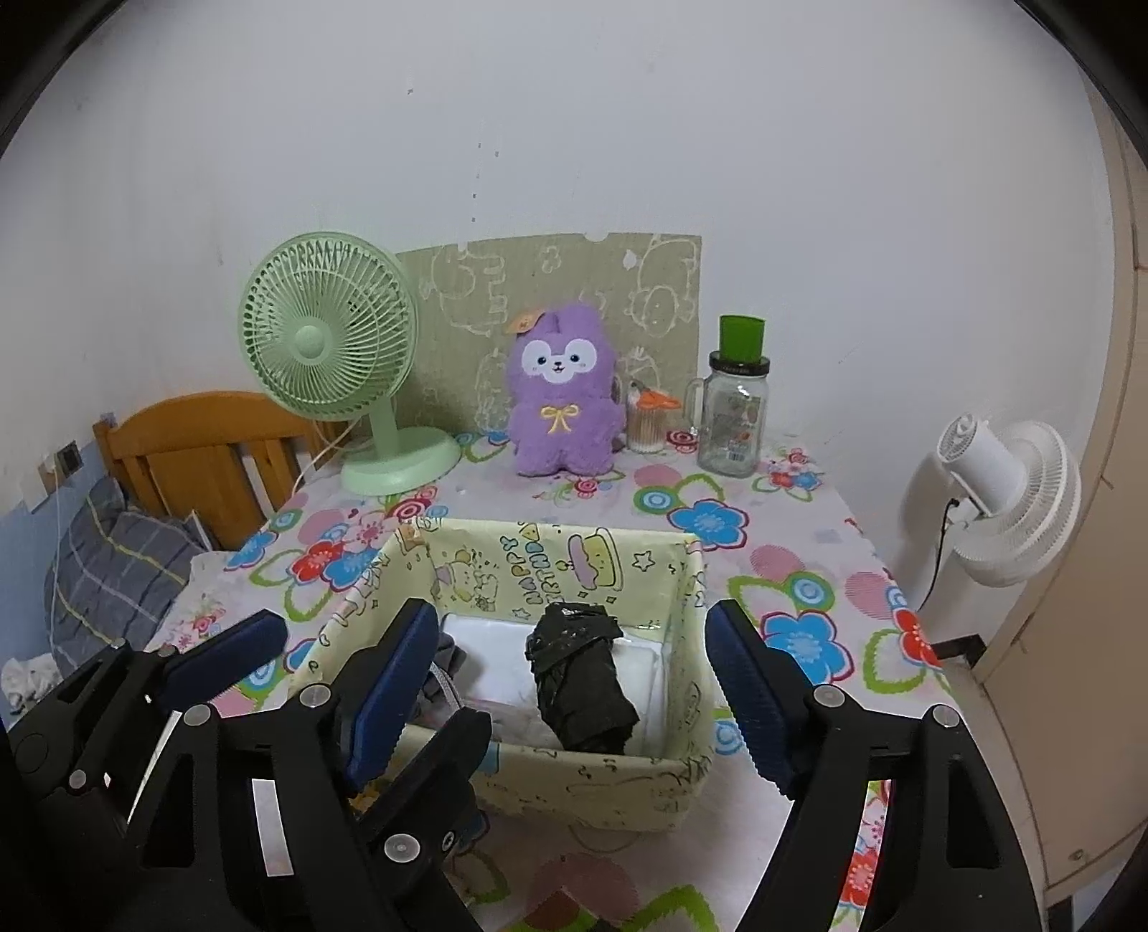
Slicing the image top to bottom at a point between the green lid and the purple plush toy, would the purple plush toy be in the right or left half?
left
If the camera image were flipped horizontally, on which side of the purple plush toy would the green lid appear, right or left?
left
Which way, left or right in the camera's view, would the green desk fan move if kicked on the side turned toward the cotton-swab jar?
left
After a horizontal flip of the image, would the green desk fan sit on the right side of the cotton-swab jar?
yes
